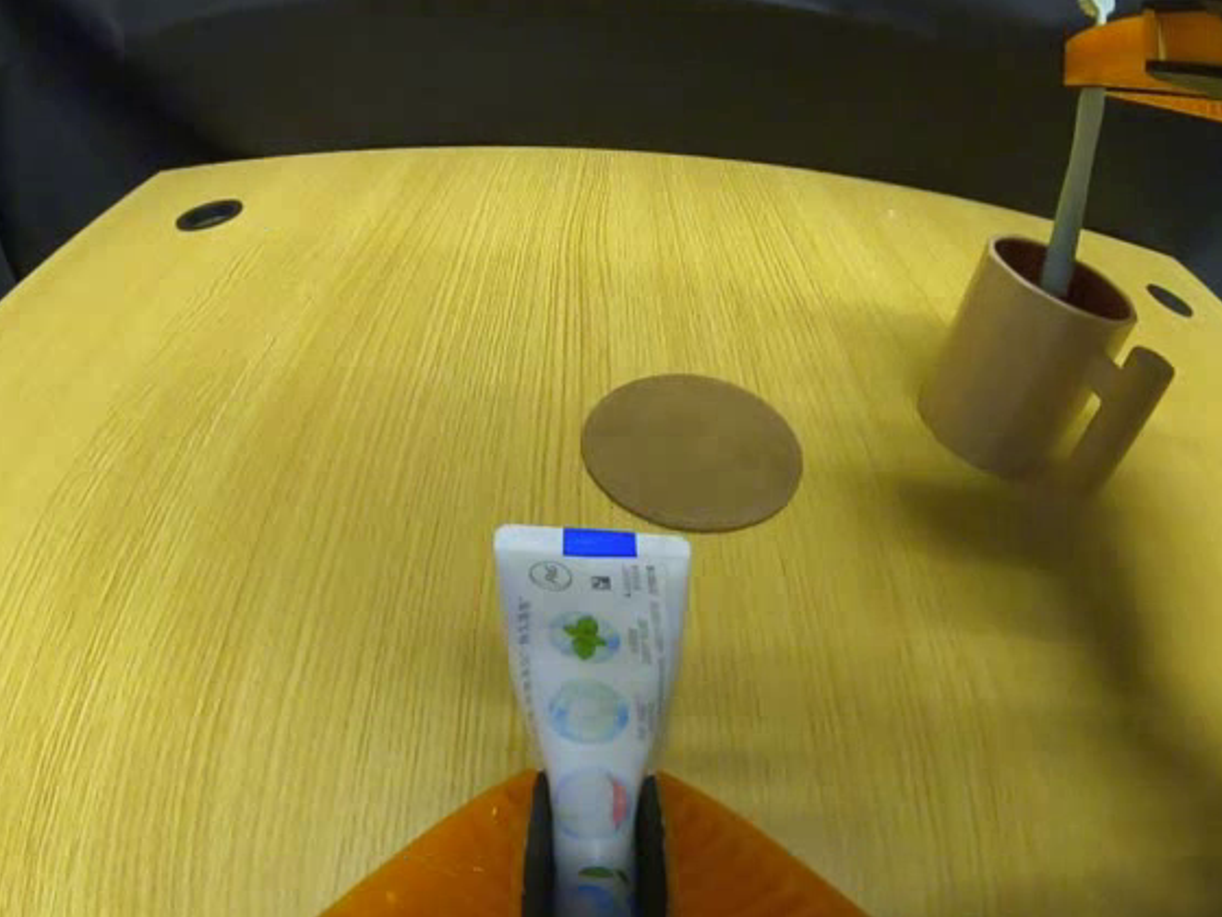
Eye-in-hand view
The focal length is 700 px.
**distance from the tan ceramic cup located at (1035, 343) to the coaster located at (695, 459)?**
0.148 meters

**Give your best guess for how wide the coaster is.**
0.088 meters

**I want to know how far the white toothpaste tube is from the camera.**
0.141 meters

**Could you estimate how far the coaster is from the camera?**
0.270 meters

